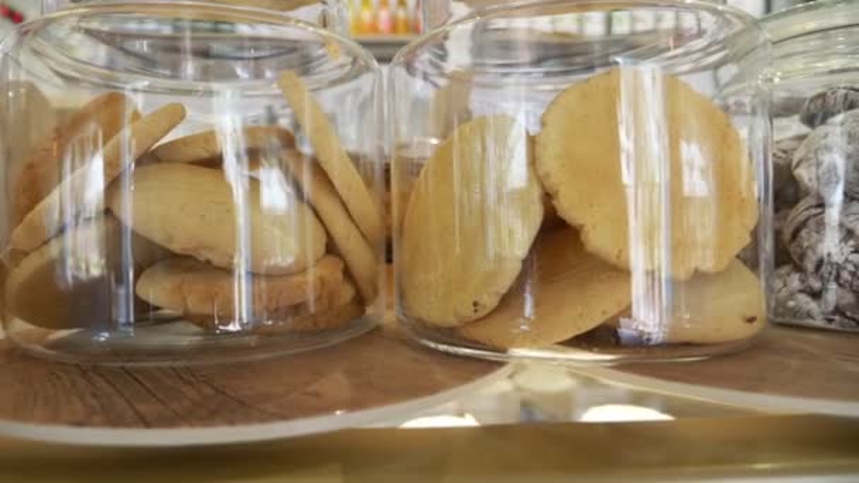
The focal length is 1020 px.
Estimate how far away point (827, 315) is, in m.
0.481
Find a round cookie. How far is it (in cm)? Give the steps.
Position in the image: (660, 191)
Edges: (553, 100), (745, 245)
Apparent size = √((745 - 553)² + (245 - 100)²) = 241 px
Real size ≈ 10.0 cm
Depth = focal length × real size / apparent size = 1020 × 10.0 / 241 = 42.3 cm
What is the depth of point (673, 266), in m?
0.417
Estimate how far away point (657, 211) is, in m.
0.419
